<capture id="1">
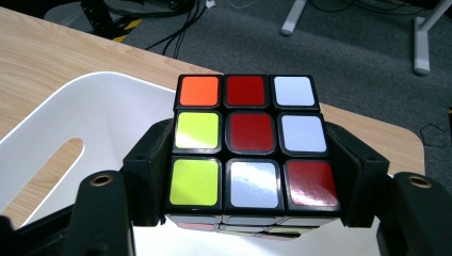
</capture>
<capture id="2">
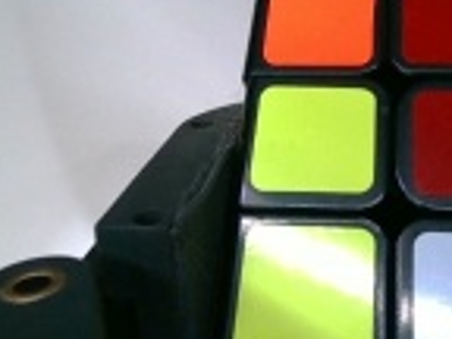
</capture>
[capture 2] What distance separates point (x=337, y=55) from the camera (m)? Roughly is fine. 0.09 m
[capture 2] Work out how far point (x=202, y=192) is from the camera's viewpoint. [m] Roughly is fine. 0.08 m
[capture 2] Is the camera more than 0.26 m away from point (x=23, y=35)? nope
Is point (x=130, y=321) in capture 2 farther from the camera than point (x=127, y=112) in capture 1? nope
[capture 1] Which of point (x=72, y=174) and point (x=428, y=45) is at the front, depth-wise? point (x=72, y=174)
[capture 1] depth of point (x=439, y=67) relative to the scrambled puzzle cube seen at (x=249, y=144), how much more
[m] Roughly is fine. 1.18 m
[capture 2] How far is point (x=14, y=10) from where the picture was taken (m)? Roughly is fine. 0.19 m
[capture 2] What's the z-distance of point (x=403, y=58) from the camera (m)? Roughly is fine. 0.09 m
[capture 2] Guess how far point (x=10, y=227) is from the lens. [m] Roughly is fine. 0.23 m
